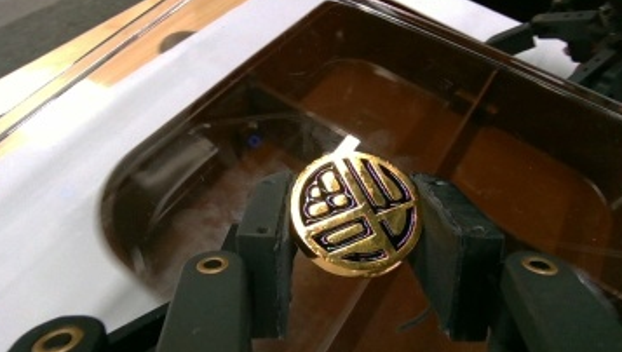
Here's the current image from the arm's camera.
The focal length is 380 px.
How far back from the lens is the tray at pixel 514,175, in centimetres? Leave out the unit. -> 27.1
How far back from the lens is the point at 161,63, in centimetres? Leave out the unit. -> 30.8
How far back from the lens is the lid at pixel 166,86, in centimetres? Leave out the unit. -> 29.5
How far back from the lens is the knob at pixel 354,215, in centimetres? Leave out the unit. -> 9.1
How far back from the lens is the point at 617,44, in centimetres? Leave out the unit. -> 25.7
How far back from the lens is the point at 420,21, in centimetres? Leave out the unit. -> 27.3
